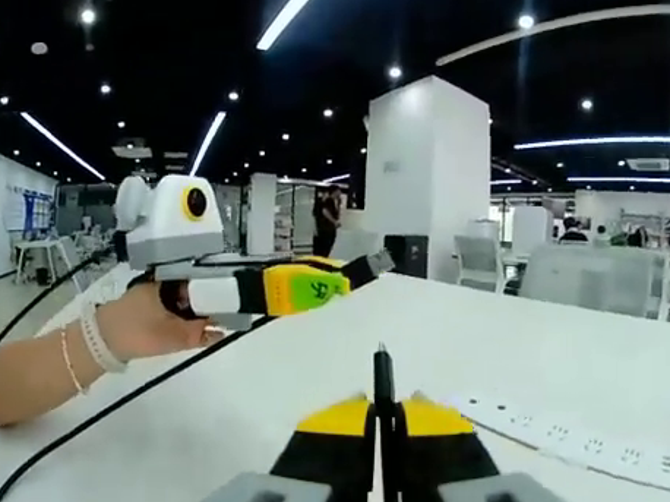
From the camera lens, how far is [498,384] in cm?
32.4

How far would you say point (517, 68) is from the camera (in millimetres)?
2567

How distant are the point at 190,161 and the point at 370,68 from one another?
450.2cm

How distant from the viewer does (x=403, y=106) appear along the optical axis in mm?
3033

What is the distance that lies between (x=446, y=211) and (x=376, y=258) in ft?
9.60

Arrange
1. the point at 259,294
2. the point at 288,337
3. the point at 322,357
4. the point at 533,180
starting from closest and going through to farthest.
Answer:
the point at 259,294 → the point at 322,357 → the point at 288,337 → the point at 533,180

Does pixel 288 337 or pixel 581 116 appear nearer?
pixel 288 337

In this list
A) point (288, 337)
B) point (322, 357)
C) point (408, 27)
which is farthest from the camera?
point (408, 27)

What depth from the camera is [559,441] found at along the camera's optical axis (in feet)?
0.62

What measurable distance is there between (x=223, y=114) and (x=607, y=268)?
4.74 m

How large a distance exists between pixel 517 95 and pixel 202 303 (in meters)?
4.36

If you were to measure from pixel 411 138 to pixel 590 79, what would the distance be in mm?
2361

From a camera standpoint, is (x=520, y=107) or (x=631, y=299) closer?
(x=631, y=299)

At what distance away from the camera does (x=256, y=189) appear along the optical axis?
633.8 cm

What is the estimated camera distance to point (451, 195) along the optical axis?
9.504ft

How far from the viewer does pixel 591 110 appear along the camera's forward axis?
9.222ft

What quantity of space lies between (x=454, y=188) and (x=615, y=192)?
14.273ft

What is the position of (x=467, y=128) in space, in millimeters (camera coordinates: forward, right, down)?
(2972, 1414, -1369)

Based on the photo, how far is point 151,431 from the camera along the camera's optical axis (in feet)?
0.74

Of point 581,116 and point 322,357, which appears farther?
point 581,116

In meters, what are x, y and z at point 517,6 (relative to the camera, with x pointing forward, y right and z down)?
(1.641, 1.424, -2.109)

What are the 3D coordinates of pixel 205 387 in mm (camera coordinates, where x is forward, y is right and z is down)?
(332, -165, 164)

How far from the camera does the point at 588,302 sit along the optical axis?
66.1 cm
